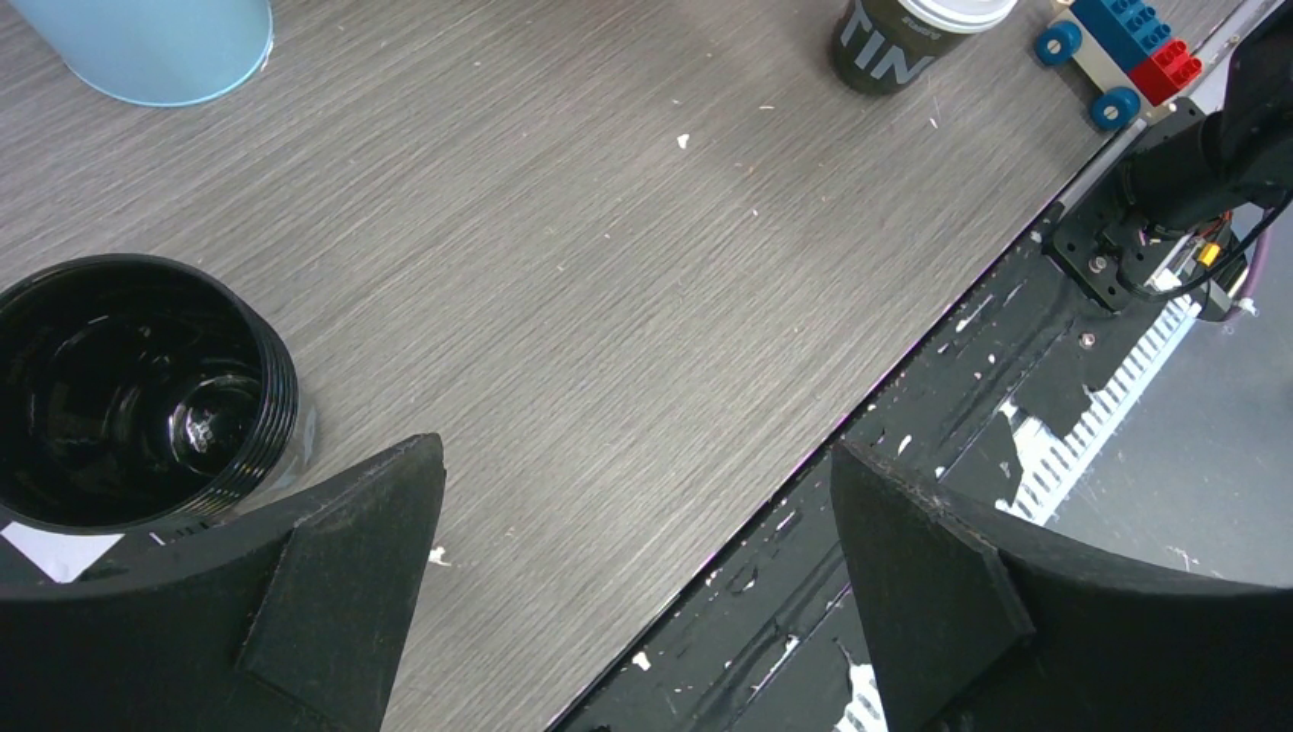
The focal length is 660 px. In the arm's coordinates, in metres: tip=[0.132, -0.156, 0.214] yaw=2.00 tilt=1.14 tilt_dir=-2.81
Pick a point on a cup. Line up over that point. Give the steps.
Cup: pixel (895, 34)
Where the gripper would land: (557, 503)
Offset right in the image ~ 0.180 m
Offset up in the image ~ 0.263 m
Image right, in the arm's axes = (cos(yaw), sin(yaw)) = (cos(2.00), sin(2.00)) = (-0.416, 0.909)
Image up, in the arm's axes = (-sin(yaw), cos(yaw)) = (-0.909, -0.416)
Move = offset right * image right + offset up * image up = 0.180 * (-0.416, 0.909) + 0.263 * (-0.909, -0.416) = (-0.314, 0.054) m
Target = tip + move = (0.132, -0.156) + (-0.314, 0.054) = (-0.182, -0.102) m
Distance to move = sqrt((-0.314)**2 + 0.054**2) = 0.319 m
Lined up before moving (within 0.02 m)? 0.319 >= 0.02, so no
